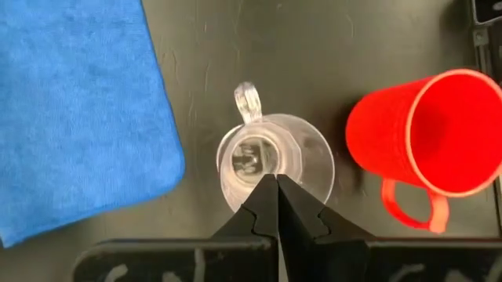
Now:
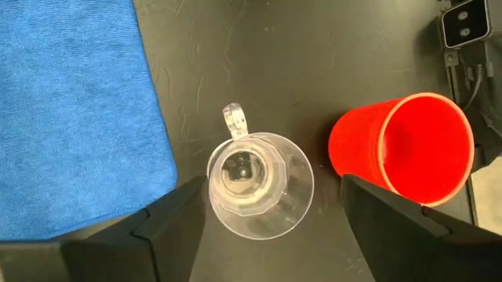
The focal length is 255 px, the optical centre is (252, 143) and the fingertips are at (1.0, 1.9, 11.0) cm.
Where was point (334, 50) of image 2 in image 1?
[353, 28]
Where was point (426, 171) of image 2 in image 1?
[458, 157]
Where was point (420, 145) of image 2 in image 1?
[450, 128]
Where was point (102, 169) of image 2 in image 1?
[106, 156]
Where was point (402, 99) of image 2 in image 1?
[434, 78]
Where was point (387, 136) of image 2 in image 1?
[414, 119]
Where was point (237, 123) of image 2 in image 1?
[250, 104]
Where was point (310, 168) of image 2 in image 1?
[329, 152]
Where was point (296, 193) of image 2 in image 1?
[313, 179]
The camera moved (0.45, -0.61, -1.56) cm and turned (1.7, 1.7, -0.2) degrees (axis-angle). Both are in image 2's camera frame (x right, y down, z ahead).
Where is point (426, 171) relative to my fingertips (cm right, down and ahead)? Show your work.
Same point in image 1: (458, 157)
Lens distortion: small, but the point shifts too little to triangulate reliably
Estimated depth ≈ 22.2 cm
Right of the camera ≈ 15.3 cm
Down from the camera ≈ 2.5 cm
Offset = (right, down, depth) − fingertips = (15.3, 2.5, 22.2) − (1.0, 1.9, 11.0) = (14.3, 0.6, 11.2) cm
Between the fingers? no
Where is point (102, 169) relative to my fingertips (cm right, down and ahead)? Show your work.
Same point in image 1: (106, 156)
Lens distortion: small
With the camera's turn undone = (106, 156) rotated by (-1.7, -1.7, 0.2) degrees = (95, 163)
Disparity in x = 95 − 102 = -7 px, too small to triangulate
Estimated depth ≈ 21.8 cm
Right of the camera ≈ -13.0 cm
Down from the camera ≈ 2.2 cm
Offset = (right, down, depth) − fingertips = (-13.0, 2.2, 21.8) − (1.0, 1.9, 11.0) = (-14.0, 0.3, 10.8) cm
Between the fingers? no
